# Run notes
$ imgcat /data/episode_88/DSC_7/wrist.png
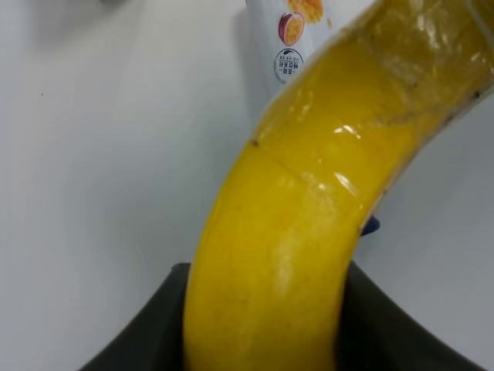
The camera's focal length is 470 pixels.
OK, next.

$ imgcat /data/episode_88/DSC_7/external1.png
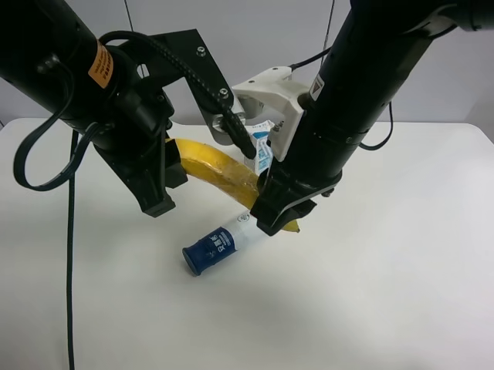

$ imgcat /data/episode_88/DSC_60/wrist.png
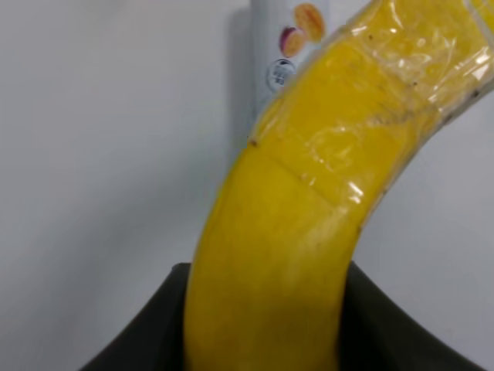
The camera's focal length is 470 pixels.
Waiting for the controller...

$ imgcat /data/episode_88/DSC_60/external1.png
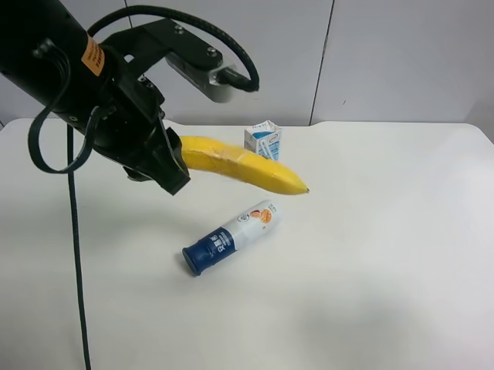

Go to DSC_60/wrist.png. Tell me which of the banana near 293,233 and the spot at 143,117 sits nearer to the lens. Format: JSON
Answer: {"answer": "banana near 293,233"}
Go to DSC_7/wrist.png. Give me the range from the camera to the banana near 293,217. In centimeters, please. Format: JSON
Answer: {"answer_cm": 8.3}
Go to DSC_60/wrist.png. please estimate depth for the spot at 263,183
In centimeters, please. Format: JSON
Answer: {"answer_cm": 8.6}
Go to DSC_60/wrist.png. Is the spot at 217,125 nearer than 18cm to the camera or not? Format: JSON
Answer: {"answer": false}
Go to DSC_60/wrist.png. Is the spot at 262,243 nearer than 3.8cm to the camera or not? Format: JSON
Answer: {"answer": false}
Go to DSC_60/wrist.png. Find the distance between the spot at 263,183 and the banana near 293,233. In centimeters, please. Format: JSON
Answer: {"answer_cm": 1.1}
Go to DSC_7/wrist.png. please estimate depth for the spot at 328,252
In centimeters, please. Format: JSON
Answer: {"answer_cm": 8.6}
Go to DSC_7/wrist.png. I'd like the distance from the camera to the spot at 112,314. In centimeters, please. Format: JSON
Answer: {"answer_cm": 36.0}
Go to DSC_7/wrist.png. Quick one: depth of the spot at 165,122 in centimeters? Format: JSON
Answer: {"answer_cm": 34.6}
